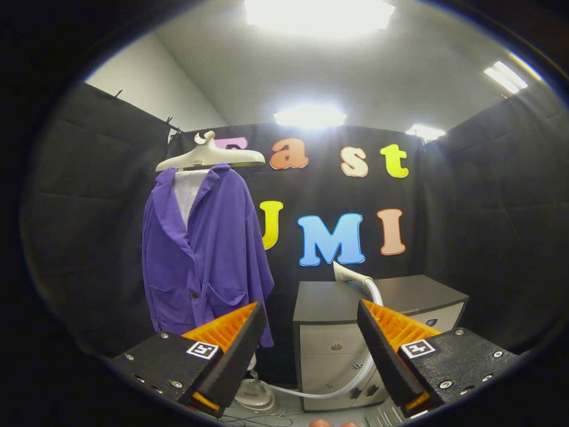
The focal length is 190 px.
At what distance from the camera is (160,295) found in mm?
431

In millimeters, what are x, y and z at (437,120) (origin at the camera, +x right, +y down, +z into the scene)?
(2529, -1935, 2193)

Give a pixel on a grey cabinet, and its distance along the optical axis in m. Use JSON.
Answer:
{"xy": [400, 295], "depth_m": 0.461}

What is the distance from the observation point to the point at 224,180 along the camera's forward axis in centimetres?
49.1

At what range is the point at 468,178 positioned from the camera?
62.2 centimetres

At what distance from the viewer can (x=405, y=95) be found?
1.943m

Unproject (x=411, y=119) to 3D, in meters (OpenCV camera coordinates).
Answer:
(2.108, -1.930, 2.457)

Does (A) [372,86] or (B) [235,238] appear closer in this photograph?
(B) [235,238]

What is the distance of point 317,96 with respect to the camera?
8.074ft

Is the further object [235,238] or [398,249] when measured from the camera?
[398,249]

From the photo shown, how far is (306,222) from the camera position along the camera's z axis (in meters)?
1.002

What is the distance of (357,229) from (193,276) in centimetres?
82.8

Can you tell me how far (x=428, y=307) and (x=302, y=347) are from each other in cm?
34.7

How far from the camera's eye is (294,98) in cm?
257.2

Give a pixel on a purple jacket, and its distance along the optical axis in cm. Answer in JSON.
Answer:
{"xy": [204, 255], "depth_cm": 44.1}

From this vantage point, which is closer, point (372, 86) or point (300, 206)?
point (300, 206)

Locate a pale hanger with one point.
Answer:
[210,156]

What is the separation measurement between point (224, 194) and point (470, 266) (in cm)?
110.9

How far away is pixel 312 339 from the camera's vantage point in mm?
372

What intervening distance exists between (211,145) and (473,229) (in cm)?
118.2
